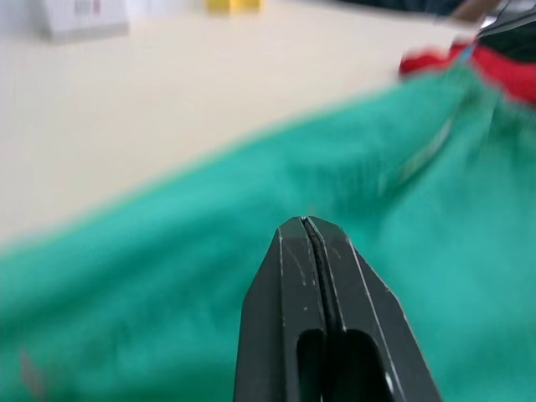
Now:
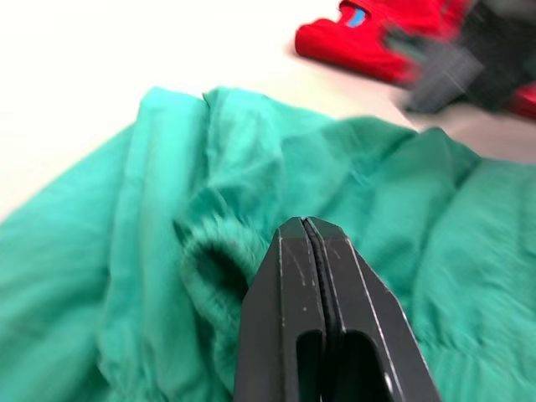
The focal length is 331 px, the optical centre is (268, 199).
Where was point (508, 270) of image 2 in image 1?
out of view
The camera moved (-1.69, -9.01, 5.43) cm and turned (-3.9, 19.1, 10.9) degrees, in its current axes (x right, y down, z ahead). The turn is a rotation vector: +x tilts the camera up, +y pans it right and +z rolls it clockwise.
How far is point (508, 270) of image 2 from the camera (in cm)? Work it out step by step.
In image 1: out of view, so can't triangulate
Depth by eye ≈ 10.8 cm
